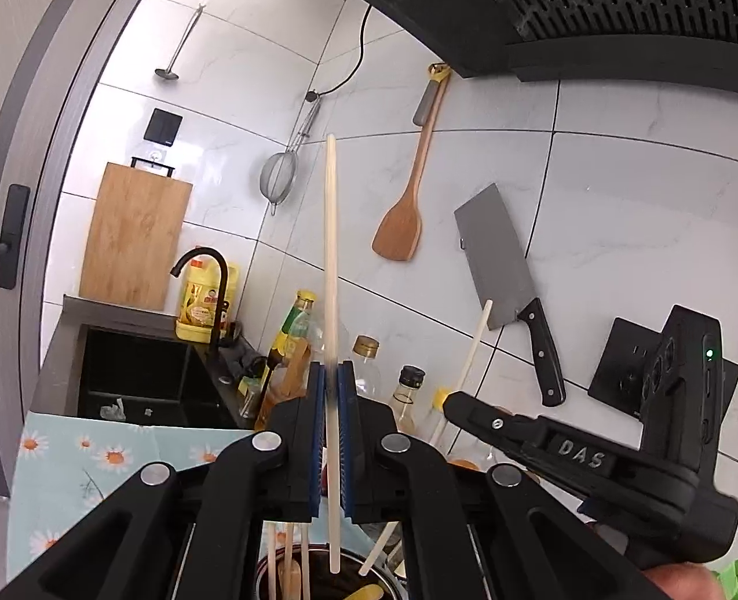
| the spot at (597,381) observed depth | 32.7 cm. |
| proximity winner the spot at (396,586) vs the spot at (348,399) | The spot at (348,399). |
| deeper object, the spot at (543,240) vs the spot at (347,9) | The spot at (347,9). |
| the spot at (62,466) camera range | 30.0 cm. |
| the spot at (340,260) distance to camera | 70.5 cm. |
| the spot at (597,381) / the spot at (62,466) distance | 65.8 cm. |
